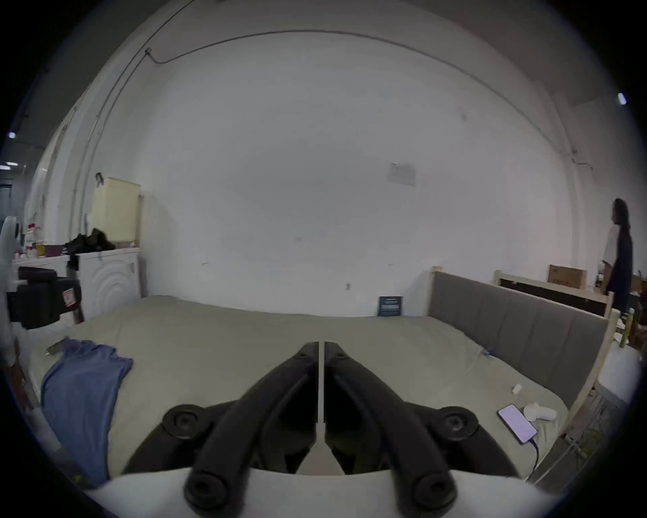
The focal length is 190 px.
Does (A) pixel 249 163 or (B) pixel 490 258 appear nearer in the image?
(A) pixel 249 163

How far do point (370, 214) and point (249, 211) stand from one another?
0.778 meters

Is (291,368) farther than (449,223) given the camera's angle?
No

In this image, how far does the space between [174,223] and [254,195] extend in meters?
0.664

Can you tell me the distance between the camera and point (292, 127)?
3.638 ft

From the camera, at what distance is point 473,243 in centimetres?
126.8

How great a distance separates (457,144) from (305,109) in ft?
4.247

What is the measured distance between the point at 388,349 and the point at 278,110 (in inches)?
63.90

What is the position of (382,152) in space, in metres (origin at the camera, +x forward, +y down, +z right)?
(1.163, -0.740, 0.410)

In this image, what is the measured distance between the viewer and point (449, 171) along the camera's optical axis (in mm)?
1204

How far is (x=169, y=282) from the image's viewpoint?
3.731 feet

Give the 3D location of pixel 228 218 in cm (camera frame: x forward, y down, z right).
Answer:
(114.0, -26.8, -62.1)

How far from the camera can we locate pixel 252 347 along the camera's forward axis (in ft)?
2.307

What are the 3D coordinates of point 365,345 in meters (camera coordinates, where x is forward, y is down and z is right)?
(0.794, 0.387, 0.186)

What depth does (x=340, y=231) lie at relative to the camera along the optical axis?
3.912 feet

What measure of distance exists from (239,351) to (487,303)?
43.14 inches

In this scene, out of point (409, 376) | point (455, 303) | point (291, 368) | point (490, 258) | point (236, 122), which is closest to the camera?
point (291, 368)

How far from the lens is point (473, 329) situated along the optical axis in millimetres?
699

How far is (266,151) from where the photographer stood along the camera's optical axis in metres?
1.116

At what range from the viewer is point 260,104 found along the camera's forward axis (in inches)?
42.08

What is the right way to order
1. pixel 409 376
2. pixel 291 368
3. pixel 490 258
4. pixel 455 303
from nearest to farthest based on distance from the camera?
pixel 291 368, pixel 409 376, pixel 455 303, pixel 490 258

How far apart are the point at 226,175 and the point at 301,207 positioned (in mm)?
576

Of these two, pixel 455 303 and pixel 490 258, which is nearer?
pixel 455 303
